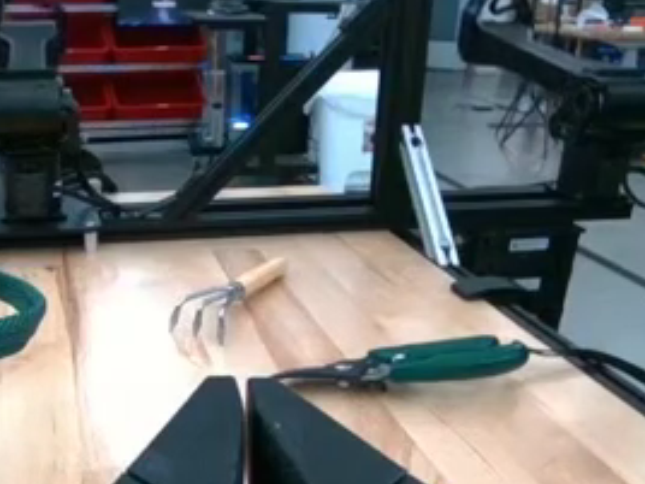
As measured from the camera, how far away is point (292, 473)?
0.258ft

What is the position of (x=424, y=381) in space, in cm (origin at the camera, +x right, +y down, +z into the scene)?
(6.2, 8.8, 50.6)

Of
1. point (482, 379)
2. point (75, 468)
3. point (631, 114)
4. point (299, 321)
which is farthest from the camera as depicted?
point (631, 114)

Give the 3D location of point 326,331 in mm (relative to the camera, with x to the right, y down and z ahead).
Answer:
(0, 66, 586)

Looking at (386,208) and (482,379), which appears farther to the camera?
(386,208)

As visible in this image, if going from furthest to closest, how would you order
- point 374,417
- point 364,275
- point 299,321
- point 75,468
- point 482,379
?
point 364,275, point 299,321, point 482,379, point 374,417, point 75,468

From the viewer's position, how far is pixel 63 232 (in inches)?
27.87

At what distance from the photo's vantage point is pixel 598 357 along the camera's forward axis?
0.562 metres

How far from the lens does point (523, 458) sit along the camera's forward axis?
446 millimetres

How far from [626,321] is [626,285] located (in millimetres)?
320

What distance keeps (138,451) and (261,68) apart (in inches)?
115.95

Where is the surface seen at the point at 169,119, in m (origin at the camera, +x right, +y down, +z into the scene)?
(-0.637, -0.507, 3.196)

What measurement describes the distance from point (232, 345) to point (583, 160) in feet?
1.453

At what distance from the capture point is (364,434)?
0.453 meters

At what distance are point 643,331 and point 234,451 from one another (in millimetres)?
2512

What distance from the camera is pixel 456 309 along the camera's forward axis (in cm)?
64.5

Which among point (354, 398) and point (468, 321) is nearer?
point (354, 398)

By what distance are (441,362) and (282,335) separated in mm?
121

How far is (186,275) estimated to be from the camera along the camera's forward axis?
0.672 metres

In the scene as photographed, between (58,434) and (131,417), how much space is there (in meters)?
0.044

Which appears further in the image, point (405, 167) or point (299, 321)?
point (405, 167)

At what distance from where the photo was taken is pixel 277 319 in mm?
598

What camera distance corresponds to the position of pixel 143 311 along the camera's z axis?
1.943ft
